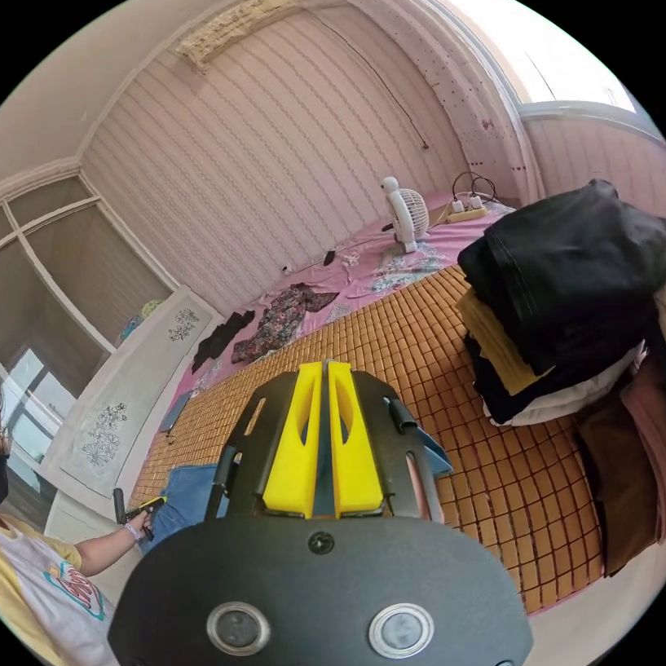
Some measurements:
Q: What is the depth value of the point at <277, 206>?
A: The point at <277, 206> has a depth from the camera of 1653 millimeters.
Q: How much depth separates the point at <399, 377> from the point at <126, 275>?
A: In this image, the point at <126, 275> is behind the point at <399, 377> by roughly 1128 millimeters.
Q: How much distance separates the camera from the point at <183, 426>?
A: The camera is separated from the point at <183, 426> by 944 millimeters.
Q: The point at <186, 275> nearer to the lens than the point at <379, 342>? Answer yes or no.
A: No.
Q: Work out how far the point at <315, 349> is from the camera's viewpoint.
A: The point at <315, 349> sits 779 millimeters from the camera.
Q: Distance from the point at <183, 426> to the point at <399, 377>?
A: Taking depth into account, the point at <399, 377> and the point at <183, 426> are 1080 millimeters apart.
